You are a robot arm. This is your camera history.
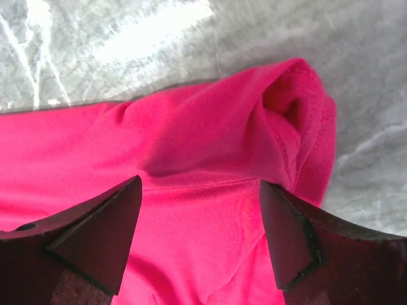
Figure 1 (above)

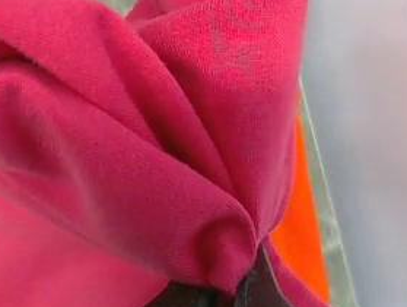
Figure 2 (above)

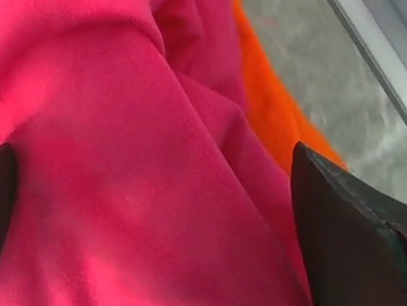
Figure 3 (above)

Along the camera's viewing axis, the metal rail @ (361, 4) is 21.3 centimetres out.
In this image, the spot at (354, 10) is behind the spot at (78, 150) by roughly 7.8 centimetres.
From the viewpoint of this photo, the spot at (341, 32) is 20.6 centimetres away.
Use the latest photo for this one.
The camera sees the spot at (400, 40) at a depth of 21.8 centimetres.
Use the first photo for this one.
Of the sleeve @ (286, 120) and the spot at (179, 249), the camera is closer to the sleeve @ (286, 120).
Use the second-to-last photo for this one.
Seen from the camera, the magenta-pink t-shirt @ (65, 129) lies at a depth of 11.4 centimetres.
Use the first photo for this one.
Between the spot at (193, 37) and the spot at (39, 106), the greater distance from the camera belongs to the spot at (39, 106).
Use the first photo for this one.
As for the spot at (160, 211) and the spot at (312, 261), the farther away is the spot at (160, 211).
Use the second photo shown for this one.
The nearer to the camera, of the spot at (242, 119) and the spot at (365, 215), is the spot at (242, 119).
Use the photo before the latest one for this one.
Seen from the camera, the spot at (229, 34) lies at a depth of 13.5 centimetres.
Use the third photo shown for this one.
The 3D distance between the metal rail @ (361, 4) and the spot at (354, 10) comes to 0.5 centimetres.
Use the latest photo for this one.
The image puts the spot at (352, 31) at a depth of 20.8 centimetres.
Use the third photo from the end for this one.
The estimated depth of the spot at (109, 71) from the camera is 13.7 centimetres.
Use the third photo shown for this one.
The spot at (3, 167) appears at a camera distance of 13.3 centimetres.
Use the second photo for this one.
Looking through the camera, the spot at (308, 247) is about 39.5 centimetres away.
